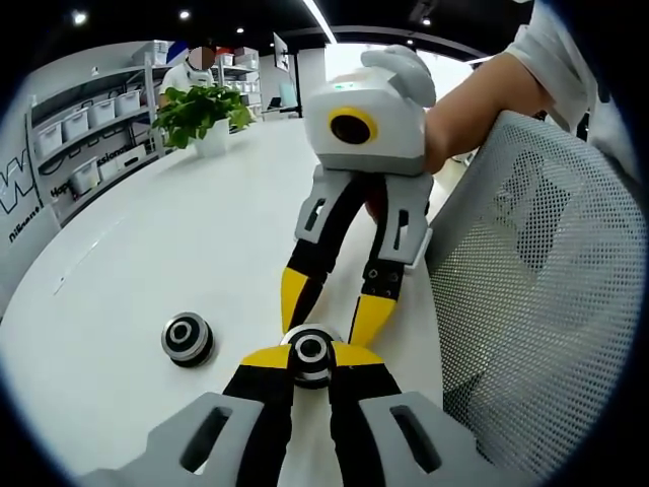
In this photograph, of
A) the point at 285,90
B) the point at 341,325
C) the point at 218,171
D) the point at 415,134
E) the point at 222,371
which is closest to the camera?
the point at 415,134

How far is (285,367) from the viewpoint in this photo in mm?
83

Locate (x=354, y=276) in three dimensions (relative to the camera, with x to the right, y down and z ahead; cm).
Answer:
(3.1, 2.7, 19.6)

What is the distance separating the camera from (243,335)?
14.8 cm

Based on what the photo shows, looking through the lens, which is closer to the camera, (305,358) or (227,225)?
(305,358)

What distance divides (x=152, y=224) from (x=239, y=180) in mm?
202

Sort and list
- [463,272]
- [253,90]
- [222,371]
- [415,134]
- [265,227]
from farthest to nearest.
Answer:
1. [253,90]
2. [265,227]
3. [463,272]
4. [222,371]
5. [415,134]

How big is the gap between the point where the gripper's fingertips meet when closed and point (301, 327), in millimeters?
26

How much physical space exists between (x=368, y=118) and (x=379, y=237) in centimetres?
7.2

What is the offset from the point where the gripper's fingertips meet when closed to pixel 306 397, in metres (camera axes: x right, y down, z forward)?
(-0.013, 0.037, -0.003)

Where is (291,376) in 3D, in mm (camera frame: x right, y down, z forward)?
(-14, 61, 88)

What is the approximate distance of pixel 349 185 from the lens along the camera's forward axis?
150mm

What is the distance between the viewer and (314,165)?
453 mm

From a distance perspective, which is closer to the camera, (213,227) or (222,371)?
(222,371)

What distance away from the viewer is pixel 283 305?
0.142 meters

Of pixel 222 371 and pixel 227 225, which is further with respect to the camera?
pixel 227 225

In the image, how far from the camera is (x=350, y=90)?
0.087m

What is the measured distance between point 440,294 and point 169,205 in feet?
1.549

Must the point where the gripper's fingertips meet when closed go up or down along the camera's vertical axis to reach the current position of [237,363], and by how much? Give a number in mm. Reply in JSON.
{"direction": "down", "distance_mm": 25}

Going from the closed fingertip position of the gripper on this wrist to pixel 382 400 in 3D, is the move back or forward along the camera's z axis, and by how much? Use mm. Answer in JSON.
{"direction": "back", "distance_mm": 59}

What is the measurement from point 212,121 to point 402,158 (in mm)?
706

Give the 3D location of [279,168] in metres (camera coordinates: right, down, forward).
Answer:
(-0.092, -0.173, 0.447)

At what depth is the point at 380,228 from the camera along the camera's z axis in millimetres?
133

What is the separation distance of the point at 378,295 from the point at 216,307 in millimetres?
136

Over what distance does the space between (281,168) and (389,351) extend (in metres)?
0.419

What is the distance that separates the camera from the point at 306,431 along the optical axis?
0.094m

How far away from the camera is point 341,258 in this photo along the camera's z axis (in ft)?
0.706
